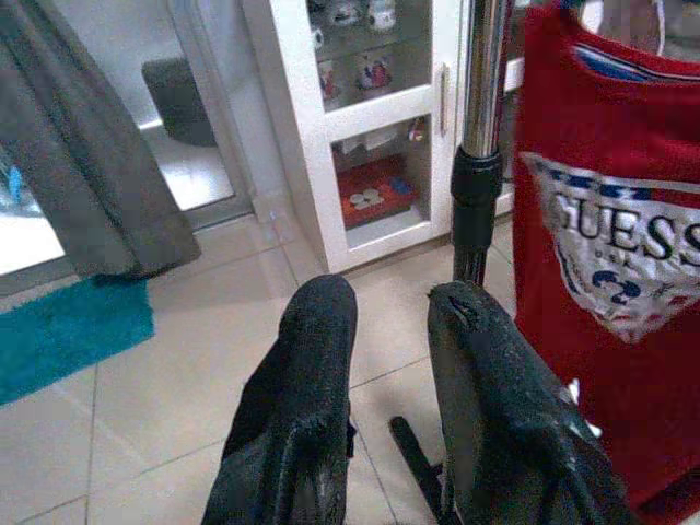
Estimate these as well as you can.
Range to the spot at (283, 350) (mm)? A rough figure will do. Tell me briefly.
Answer: The spot at (283, 350) is at a depth of 72 millimetres.
how far is the spot at (261, 176) from the spot at (143, 426) in real life
I need it in mm. A rough figure will do. Answer in a sentence.
Answer: The spot at (143, 426) and the spot at (261, 176) are 720 millimetres apart.
Tell me: the spot at (403, 108) or the spot at (261, 176), which is nearer the camera? Answer in a sentence.
Answer: Of the spot at (403, 108) and the spot at (261, 176), the one in front from the camera's view is the spot at (403, 108).
